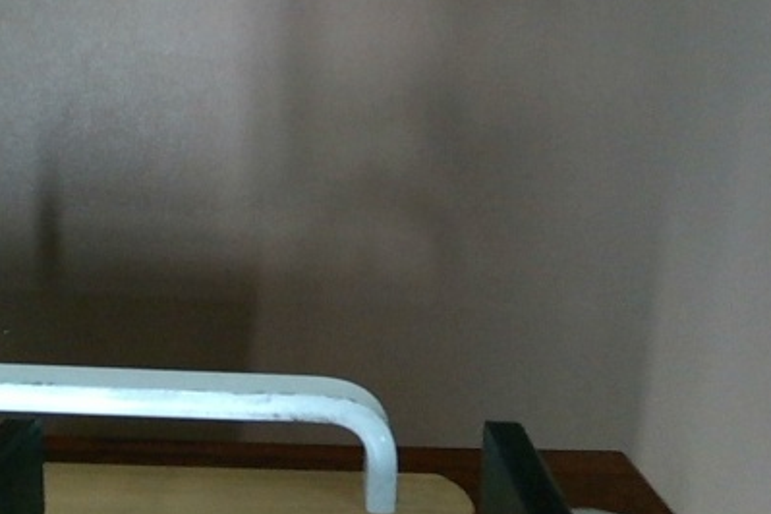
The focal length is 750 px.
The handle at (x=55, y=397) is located 2.2 inches from the end effector's fingertips.
